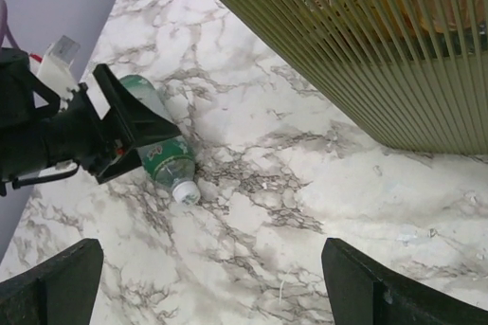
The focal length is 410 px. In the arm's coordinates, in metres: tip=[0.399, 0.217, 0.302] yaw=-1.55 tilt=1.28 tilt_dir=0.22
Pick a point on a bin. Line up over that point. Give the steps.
Bin: pixel (463, 54)
Spot straight below the gripper: (393, 301)
Gap right in the image ≈ 0.093 m
Gap up in the image ≈ 0.096 m
Image right, in the arm's axes = (cos(yaw), sin(yaw)) = (cos(-1.55), sin(-1.55)) = (0.021, -1.000)
Image up, in the arm's axes = (-sin(yaw), cos(yaw)) = (1.000, 0.021)
Move = gap right × image right + gap up × image up = 0.093 × (0.021, -1.000) + 0.096 × (1.000, 0.021) = (0.098, -0.091) m
Target = tip + move = (0.399, 0.217) + (0.098, -0.091) = (0.497, 0.126) m
Length of the move = √(0.098² + (-0.091)²) = 0.134 m
Lined up before the move (within 0.02 m)? 0.134 ≥ 0.02, so no
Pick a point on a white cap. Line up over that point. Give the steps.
White cap: pixel (185, 191)
Spot straight below the gripper: (393, 301)
Gap right in the image ≈ -0.227 m
Gap up in the image ≈ 0.147 m
Image right, in the arm's axes = (cos(yaw), sin(yaw)) = (cos(-1.55), sin(-1.55)) = (0.021, -1.000)
Image up, in the arm's axes = (-sin(yaw), cos(yaw)) = (1.000, 0.021)
Move = gap right × image right + gap up × image up = -0.227 × (0.021, -1.000) + 0.147 × (1.000, 0.021) = (0.142, 0.230) m
Target = tip + move = (0.399, 0.217) + (0.142, 0.230) = (0.541, 0.447) m
Length of the move = √(0.142² + 0.230²) = 0.270 m
Lined up before the move (within 0.02 m)? 0.270 ≥ 0.02, so no
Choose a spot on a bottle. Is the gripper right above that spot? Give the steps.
Bottle: pixel (168, 157)
Spot straight below the gripper: (393, 301)
Gap right in the image ≈ -0.233 m
Gap up in the image ≈ 0.185 m
Image right, in the arm's axes = (cos(yaw), sin(yaw)) = (cos(-1.55), sin(-1.55)) = (0.021, -1.000)
Image up, in the arm's axes = (-sin(yaw), cos(yaw)) = (1.000, 0.021)
Move = gap right × image right + gap up × image up = -0.233 × (0.021, -1.000) + 0.185 × (1.000, 0.021) = (0.180, 0.237) m
Target = tip + move = (0.399, 0.217) + (0.180, 0.237) = (0.579, 0.454) m
Length of the move = √(0.180² + 0.237²) = 0.298 m
Lined up (within 0.02 m)? 0.298 ≥ 0.02, so no
